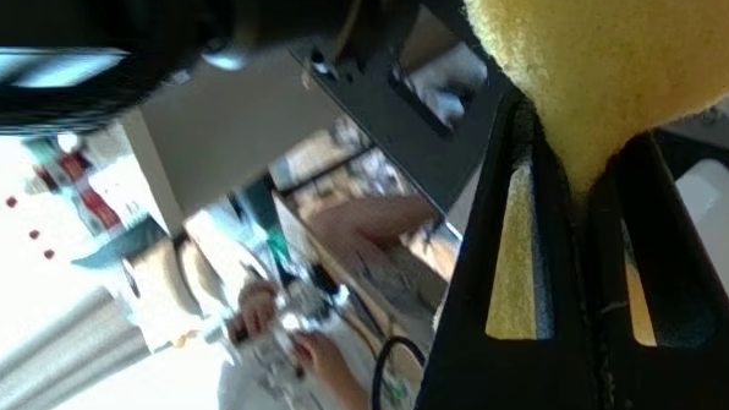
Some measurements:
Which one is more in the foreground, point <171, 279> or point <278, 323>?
point <278, 323>
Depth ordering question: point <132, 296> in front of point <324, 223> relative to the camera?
no
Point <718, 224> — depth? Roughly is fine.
approximately 0.3 meters
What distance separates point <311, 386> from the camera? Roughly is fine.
approximately 2.0 meters
